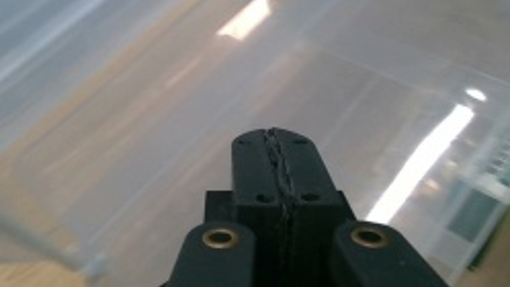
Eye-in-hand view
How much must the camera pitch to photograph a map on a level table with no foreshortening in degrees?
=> 37°
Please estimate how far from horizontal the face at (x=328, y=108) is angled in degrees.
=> 0°
